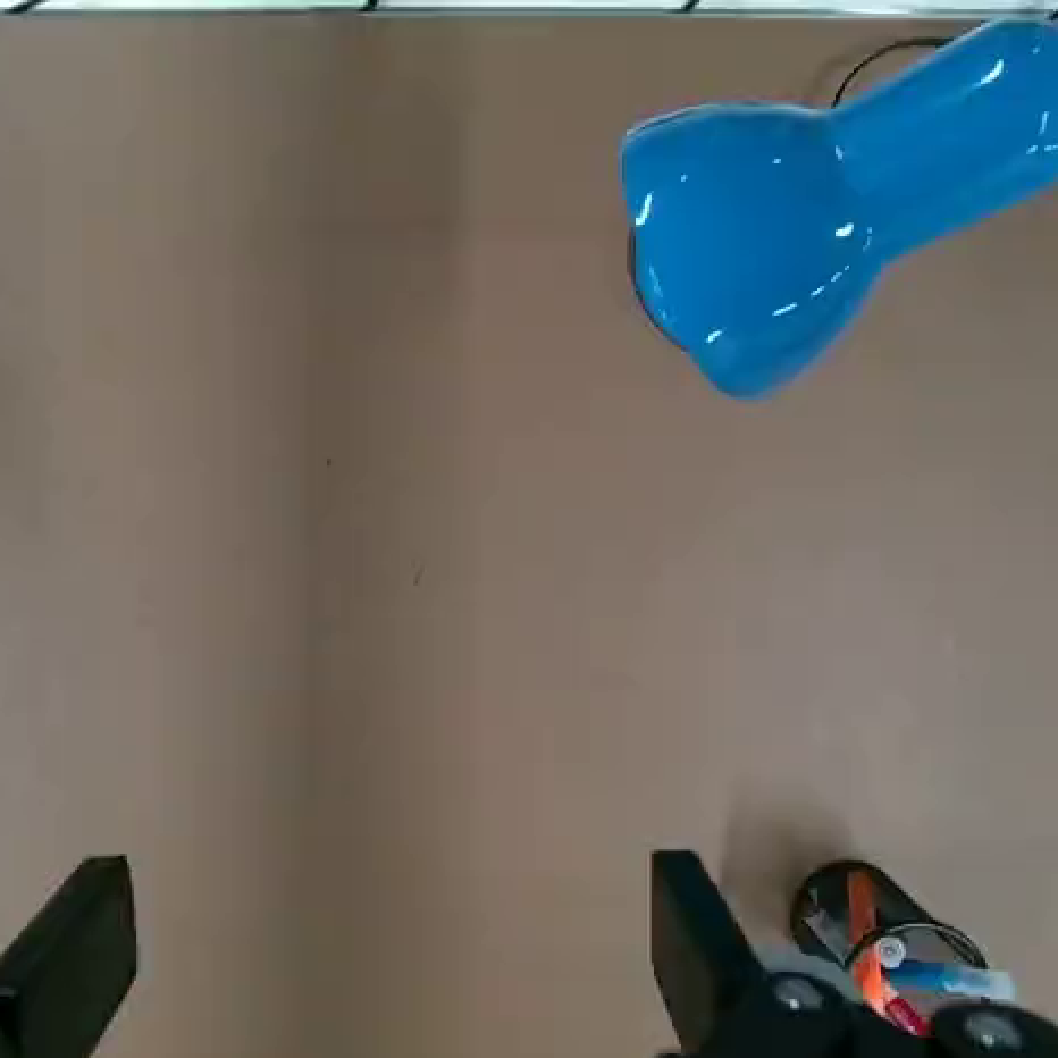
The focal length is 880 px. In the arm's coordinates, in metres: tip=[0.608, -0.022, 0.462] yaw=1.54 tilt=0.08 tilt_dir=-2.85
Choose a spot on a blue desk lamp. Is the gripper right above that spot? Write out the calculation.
Blue desk lamp: at (770, 210)
Going straight down, the gripper lands at: (455, 602)
Error right in the picture ≈ 0.112 m
Error up in the picture ≈ 0.161 m
Picture right, in the arm's axes = (cos(yaw), sin(yaw)) = (cos(1.54), sin(1.54)) = (0.031, 1.000)
Picture up, in the arm's axes = (-sin(yaw), cos(yaw)) = (-1.000, 0.031)
Move = error right × picture right + error up × picture up = 0.112 × (0.031, 1.000) + 0.161 × (-1.000, 0.031) = (-0.158, 0.117) m
Target = tip + move = (0.608, -0.022) + (-0.158, 0.117) = (0.450, 0.095) m
Distance to move = √((-0.158)² + 0.117²) = 0.197 m
Lined up (within 0.02 m)? 0.197 ≥ 0.02, so no
